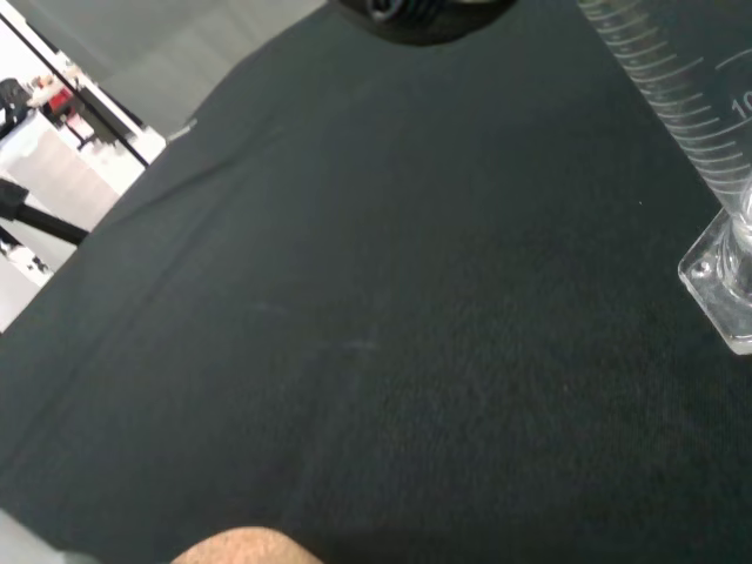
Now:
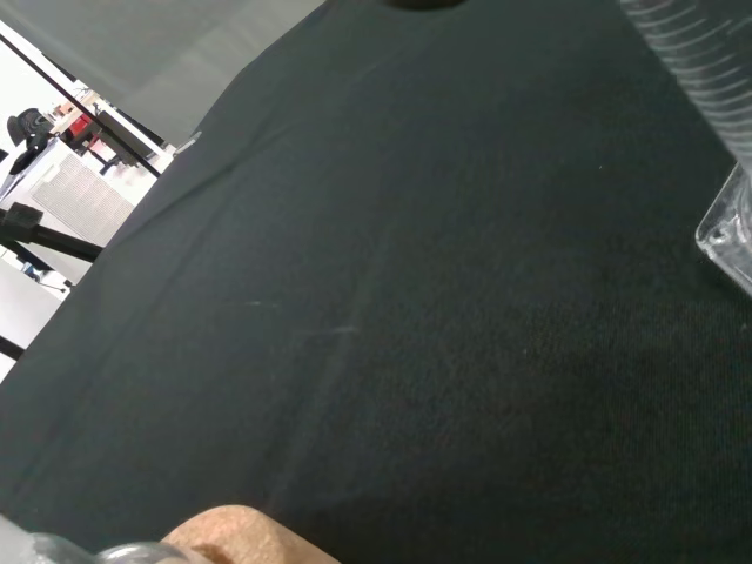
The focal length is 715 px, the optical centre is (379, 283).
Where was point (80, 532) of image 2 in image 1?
[68, 533]
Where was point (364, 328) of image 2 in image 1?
[384, 345]
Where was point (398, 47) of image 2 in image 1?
[414, 54]
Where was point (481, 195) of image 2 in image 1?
[509, 217]
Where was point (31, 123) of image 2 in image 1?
[8, 93]
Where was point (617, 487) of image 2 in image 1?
[672, 541]
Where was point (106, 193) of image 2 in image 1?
[84, 171]
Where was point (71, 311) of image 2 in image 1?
[53, 296]
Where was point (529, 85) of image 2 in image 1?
[559, 108]
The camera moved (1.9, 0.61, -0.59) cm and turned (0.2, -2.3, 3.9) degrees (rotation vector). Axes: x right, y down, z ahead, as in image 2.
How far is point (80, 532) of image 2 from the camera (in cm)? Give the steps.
In image 1: (68, 533)
Lens distortion: small
Without the rotation = (68, 533) rotated by (-0.2, 2.3, -3.9) degrees = (119, 551)
Parallax in x = 119 − 80 = 39 px
Pixels from centre = 119 − 379 = -260 px
Depth = (focal length × move right − pixels from centre × move ahead) / parallax = (715 × 1.9 − (-260) × (-0.59)) / 39 = (1358.5 − 153.4) / 39 = 1205.1 / 39 = 30.9 cm
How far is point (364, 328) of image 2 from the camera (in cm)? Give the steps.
In image 1: (384, 345)
Lens distortion: small
Without the rotation = (384, 345) rotated by (-0.2, 2.3, -3.9) degrees = (417, 346)
Parallax in x = 417 − 364 = 53 px
Pixels from centre = 417 − 379 = 38 px
Depth = (focal length × move right − pixels from centre × move ahead) / parallax = (715 × 1.9 − 38 × (-0.59)) / 53 = (1358.5 − (-22.42)) / 53 = 1380.92 / 53 = 26.1 cm
